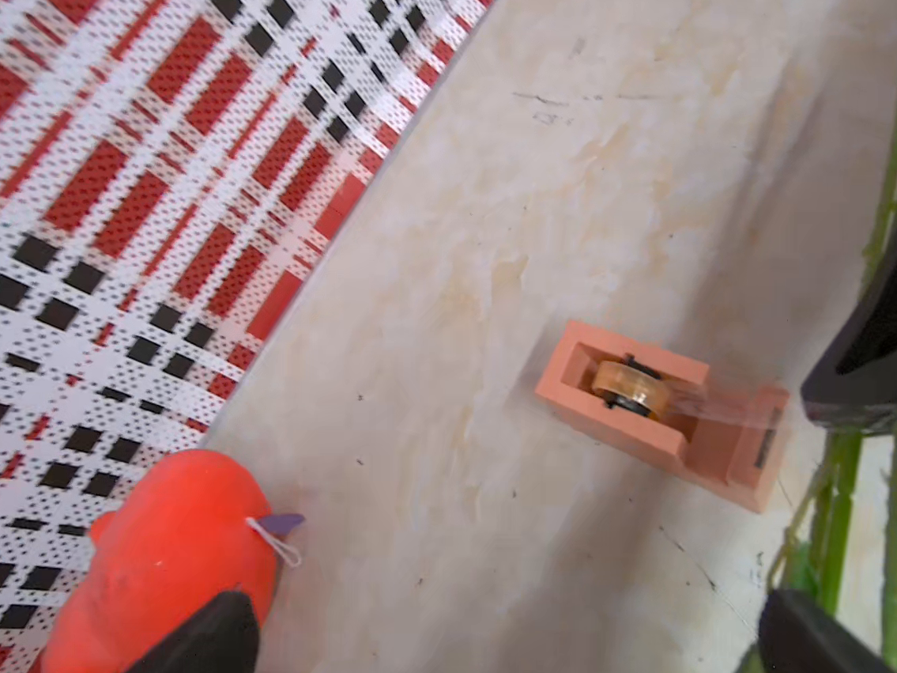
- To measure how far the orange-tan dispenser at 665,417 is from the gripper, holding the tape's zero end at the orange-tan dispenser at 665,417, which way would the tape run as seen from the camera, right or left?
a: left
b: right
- a
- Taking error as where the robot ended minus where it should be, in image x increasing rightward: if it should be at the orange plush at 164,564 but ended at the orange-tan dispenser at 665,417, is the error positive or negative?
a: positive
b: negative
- a
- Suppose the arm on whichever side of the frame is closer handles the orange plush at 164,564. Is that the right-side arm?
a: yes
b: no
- b
